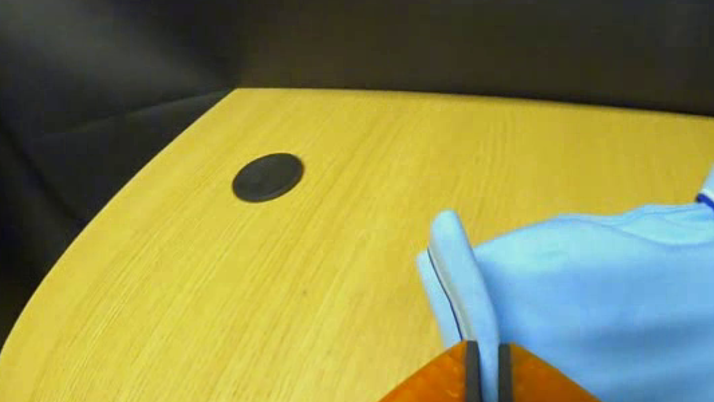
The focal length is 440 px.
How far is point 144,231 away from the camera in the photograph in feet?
0.878

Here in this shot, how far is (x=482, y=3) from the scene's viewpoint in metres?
0.256

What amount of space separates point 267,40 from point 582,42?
0.845ft

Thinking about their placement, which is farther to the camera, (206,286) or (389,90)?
(389,90)

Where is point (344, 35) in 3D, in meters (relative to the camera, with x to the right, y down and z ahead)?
(-0.016, -0.146, 0.318)

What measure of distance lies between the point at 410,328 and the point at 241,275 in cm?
9.6

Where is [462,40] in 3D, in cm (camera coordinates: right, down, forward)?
(7.2, -13.3, 28.5)

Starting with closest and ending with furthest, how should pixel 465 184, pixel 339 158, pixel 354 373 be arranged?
pixel 354 373
pixel 465 184
pixel 339 158

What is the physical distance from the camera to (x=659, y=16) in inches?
8.22

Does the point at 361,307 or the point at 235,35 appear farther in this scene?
the point at 235,35

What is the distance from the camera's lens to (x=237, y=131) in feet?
1.128

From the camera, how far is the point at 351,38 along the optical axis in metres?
0.318

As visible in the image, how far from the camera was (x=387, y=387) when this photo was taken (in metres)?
0.157

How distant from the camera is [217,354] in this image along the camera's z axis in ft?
0.608

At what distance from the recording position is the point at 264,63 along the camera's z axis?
0.368 m

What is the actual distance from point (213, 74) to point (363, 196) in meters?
0.249

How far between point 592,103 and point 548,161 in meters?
0.092

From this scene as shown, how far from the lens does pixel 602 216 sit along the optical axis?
0.202 meters

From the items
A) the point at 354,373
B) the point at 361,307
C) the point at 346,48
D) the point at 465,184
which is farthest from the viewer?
the point at 346,48

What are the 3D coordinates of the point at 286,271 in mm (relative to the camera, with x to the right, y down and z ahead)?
(-38, 41, 219)

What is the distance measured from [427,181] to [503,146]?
60mm

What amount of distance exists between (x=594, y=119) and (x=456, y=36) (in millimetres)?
125
